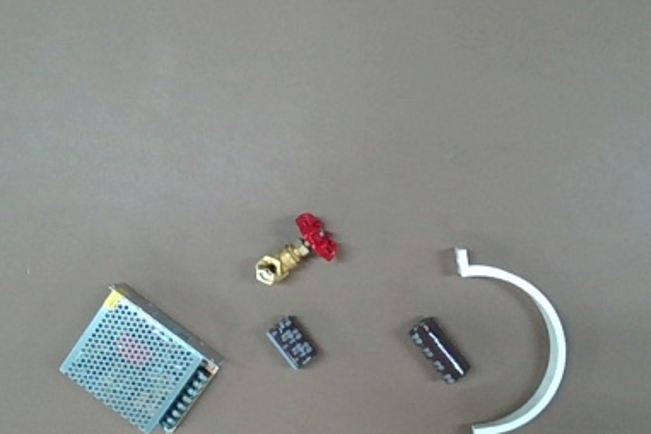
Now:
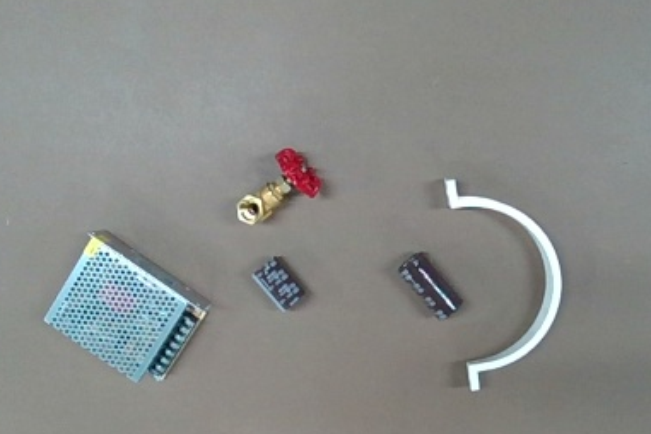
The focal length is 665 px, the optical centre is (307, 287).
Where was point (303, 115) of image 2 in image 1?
[322, 182]
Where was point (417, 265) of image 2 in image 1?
[428, 330]
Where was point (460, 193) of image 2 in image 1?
[470, 262]
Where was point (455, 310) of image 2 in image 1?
[463, 374]
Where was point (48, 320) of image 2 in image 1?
[64, 369]
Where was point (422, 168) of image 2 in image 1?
[435, 237]
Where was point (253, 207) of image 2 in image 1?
[271, 268]
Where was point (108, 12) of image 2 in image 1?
[140, 78]
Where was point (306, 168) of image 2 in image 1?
[324, 232]
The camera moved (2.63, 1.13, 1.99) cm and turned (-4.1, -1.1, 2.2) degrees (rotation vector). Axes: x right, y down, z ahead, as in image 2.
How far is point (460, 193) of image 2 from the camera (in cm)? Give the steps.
In image 1: (470, 262)
Lens distortion: small
Without the rotation = (470, 262) rotated by (4.1, 1.1, -2.2) degrees = (483, 207)
Parallax in x = 483 - 460 = 23 px
Pixels from centre = 483 - 307 = 176 px
Depth = (focal length × move right - pixels from centre × move ahead) / parallax = (665 × 2.63 - 176 × 1.99) / 23 = (1748.95 - 350.24) / 23 = 1398.71 / 23 = 60.8 cm
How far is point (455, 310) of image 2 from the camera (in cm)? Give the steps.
In image 1: (463, 374)
Lens distortion: small
Without the rotation = (463, 374) rotated by (4.1, 1.1, -2.2) degrees = (478, 320)
Parallax in x = 478 - 455 = 23 px
Pixels from centre = 478 - 307 = 171 px
Depth = (focal length × move right - pixels from centre × move ahead) / parallax = (665 × 2.63 - 171 × 1.99) / 23 = (1748.95 - 340.29) / 23 = 1408.66 / 23 = 61.2 cm
